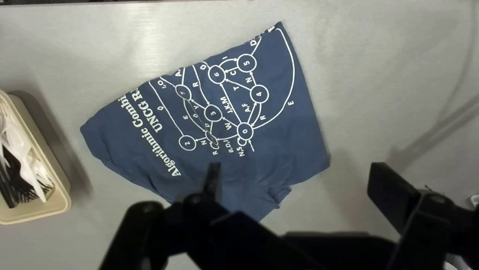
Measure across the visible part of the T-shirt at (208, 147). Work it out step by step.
Real span ≈ 31.9 cm
Opposite edges: (133, 182), (311, 102)
Span in the image = √((311 − 133)² + (182 − 102)²) = 195 px
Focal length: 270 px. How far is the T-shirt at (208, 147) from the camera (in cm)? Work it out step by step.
Depth = focal length × real span ÷ span in the image = 270 × 31.9 ÷ 195 = 44.2 cm
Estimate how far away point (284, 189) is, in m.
0.471
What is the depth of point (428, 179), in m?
0.463
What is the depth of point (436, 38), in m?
0.383
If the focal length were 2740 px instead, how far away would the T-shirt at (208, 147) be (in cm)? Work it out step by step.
Depth = focal length × real span ÷ span in the image = 2740 × 31.9 ÷ 195 = 448.2 cm
